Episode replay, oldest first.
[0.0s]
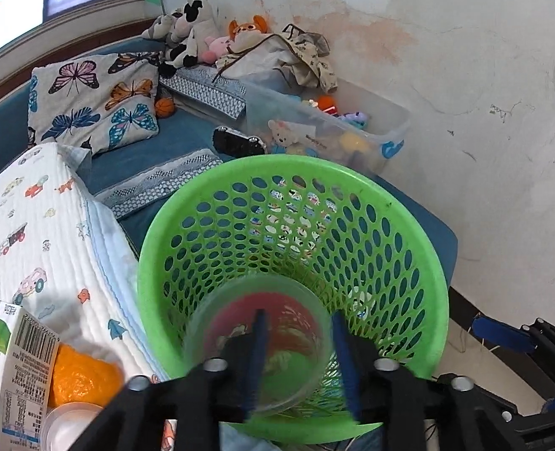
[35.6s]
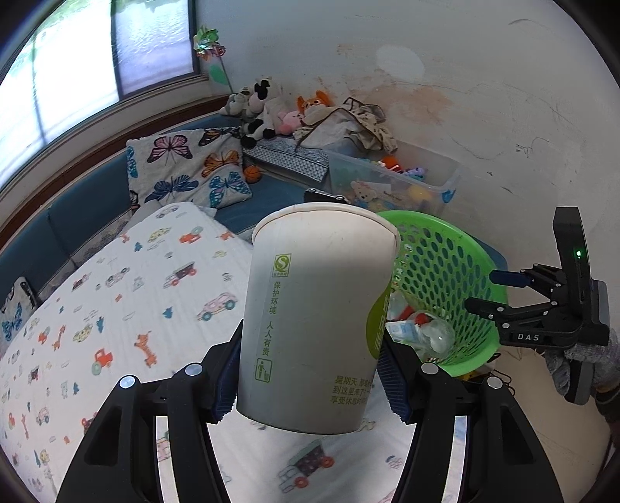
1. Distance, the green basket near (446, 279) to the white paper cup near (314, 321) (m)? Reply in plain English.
About 0.395 meters apart.
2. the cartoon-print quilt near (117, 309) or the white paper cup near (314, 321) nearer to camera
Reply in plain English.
The white paper cup, I think.
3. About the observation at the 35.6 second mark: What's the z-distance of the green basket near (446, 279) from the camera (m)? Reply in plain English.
0.384 meters from the camera.
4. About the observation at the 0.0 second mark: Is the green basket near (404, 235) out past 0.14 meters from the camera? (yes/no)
yes
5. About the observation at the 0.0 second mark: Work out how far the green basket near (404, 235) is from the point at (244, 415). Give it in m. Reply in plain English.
approx 0.250 meters
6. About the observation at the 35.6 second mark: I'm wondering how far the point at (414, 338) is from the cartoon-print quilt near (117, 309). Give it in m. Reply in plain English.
The distance is about 0.461 meters.
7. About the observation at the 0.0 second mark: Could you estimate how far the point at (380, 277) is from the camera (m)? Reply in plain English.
Maybe 0.291 meters.
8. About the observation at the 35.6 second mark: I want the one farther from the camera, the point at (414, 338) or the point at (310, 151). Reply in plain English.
It would be the point at (310, 151).
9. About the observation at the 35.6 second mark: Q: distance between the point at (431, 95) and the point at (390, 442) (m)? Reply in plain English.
About 0.945 meters, straight-line.
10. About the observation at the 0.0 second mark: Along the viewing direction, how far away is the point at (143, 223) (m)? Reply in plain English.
I'd estimate 0.590 meters.
